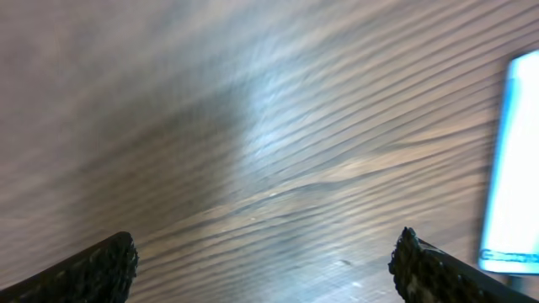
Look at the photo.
Please report the distance between the fingertips and the phone at 509,239.
Answer: 20.2 cm
